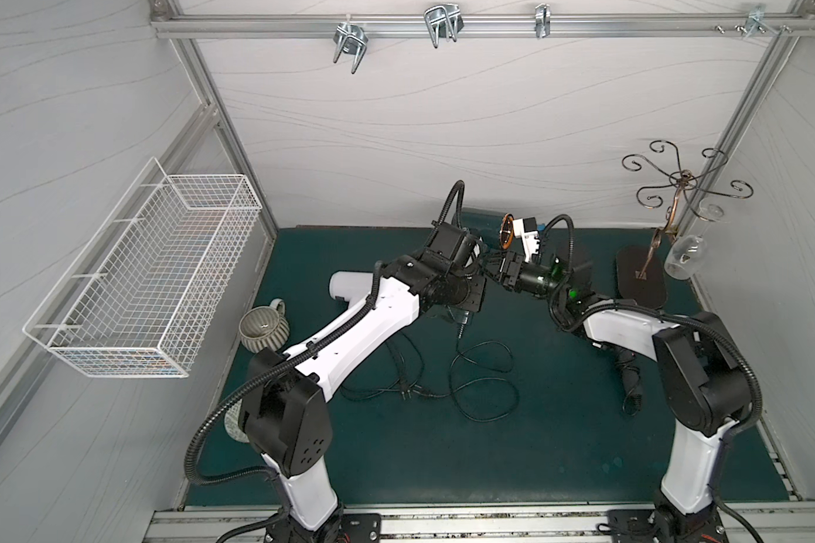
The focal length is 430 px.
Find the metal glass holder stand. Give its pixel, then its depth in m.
(687, 187), 0.885 m
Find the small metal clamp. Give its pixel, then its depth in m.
(542, 25), 0.798 m
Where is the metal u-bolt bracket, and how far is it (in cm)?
(444, 21), 78.8 cm
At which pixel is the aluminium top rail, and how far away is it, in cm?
(164, 26), 79.1 cm
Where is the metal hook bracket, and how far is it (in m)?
(352, 34), 0.803 m
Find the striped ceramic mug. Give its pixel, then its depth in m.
(262, 329), 1.019 m
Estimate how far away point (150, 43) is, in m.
0.79
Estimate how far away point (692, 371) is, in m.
0.52
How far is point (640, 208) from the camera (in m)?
0.85
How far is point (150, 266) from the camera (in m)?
0.73
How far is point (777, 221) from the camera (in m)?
0.90
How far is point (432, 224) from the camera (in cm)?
66.8
